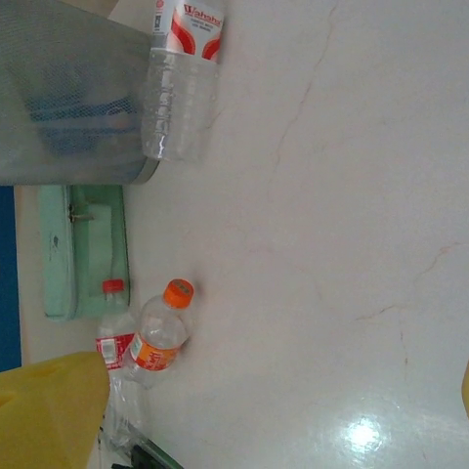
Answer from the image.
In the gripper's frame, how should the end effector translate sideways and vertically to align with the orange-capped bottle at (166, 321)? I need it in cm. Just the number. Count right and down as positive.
(-13.2, 20.9)

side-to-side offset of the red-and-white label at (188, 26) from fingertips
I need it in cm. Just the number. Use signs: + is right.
-9.2

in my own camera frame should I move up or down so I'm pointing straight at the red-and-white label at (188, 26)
up

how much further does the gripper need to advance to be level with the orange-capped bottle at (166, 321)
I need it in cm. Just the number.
27.0

